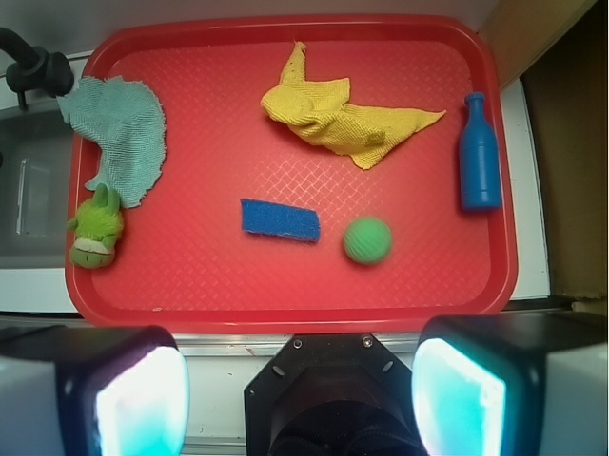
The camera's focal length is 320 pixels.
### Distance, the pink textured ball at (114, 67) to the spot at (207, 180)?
I'd need a view that shows the pink textured ball, and this one doesn't.

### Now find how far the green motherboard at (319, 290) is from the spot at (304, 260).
I can't tell, because I don't see any green motherboard.

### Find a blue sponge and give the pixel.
(278, 218)

